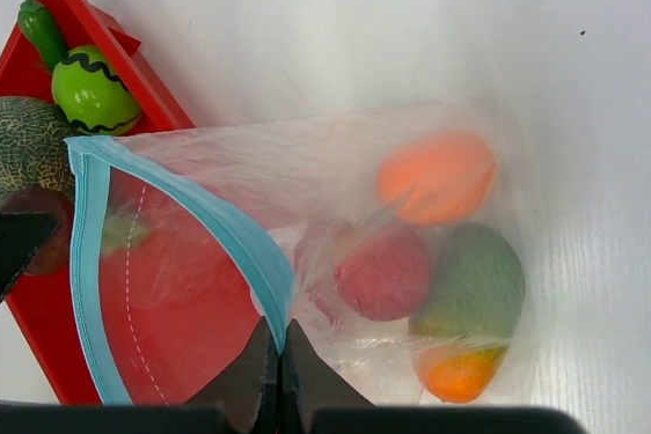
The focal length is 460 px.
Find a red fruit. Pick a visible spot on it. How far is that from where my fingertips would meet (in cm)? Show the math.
Where the fingertips would meet: at (279, 329), depth ≈ 14.9 cm
Red fruit: at (385, 277), depth ≈ 31.4 cm
Forward = object depth - fingertip depth = 31.4 - 14.9 = 16.5 cm
Right of the fingertips ≈ 7.1 cm
Down from the fingertips ≈ -1.4 cm
Straight-line distance = √(forward² + right² + down²) = √(16.5² + 7.1² + (-1.4)²) = 18.0 cm
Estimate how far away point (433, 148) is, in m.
0.332
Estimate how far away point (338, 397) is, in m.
0.083
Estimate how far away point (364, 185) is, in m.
0.355
